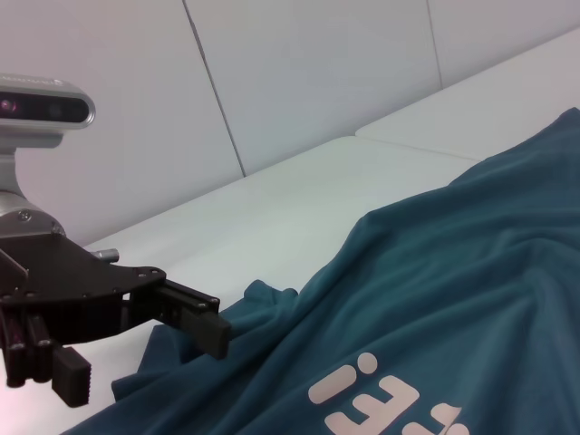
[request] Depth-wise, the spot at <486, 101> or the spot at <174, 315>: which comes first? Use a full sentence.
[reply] Of the spot at <486, 101> and the spot at <174, 315>, the camera is closer to the spot at <174, 315>.
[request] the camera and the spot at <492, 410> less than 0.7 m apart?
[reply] Yes.
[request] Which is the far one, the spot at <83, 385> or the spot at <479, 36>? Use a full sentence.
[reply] Between the spot at <83, 385> and the spot at <479, 36>, the object deeper in the scene is the spot at <479, 36>.
